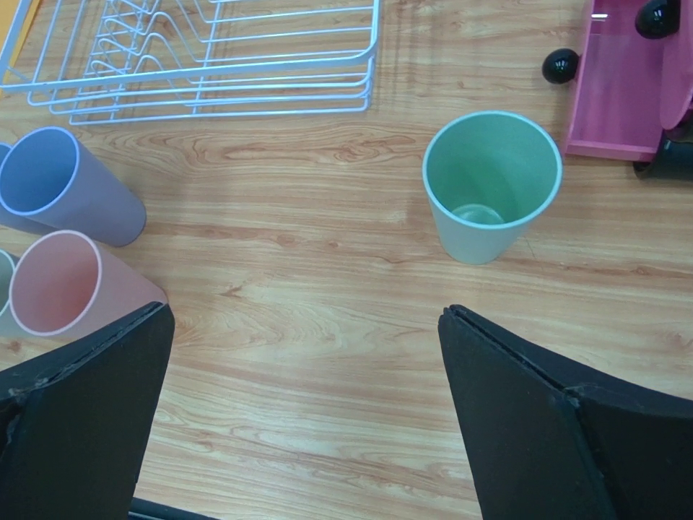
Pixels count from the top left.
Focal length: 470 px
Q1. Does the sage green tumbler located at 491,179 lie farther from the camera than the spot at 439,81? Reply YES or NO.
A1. NO

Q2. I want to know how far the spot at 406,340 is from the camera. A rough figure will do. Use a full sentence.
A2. Looking through the camera, the spot at 406,340 is about 42 centimeters away.

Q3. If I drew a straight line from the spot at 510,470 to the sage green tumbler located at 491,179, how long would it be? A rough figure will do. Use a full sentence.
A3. Going straight from the spot at 510,470 to the sage green tumbler located at 491,179 covers 33 centimeters.

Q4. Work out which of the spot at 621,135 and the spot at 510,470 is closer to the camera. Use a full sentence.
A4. Checking the spot at 621,135 against the spot at 510,470, the one with less depth is the spot at 510,470.

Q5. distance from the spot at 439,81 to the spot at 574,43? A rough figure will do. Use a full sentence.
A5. A string stretched from the spot at 439,81 to the spot at 574,43 would measure 13 centimeters.

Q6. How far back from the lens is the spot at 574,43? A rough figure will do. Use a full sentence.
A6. From the viewpoint of this photo, the spot at 574,43 is 48 centimeters away.

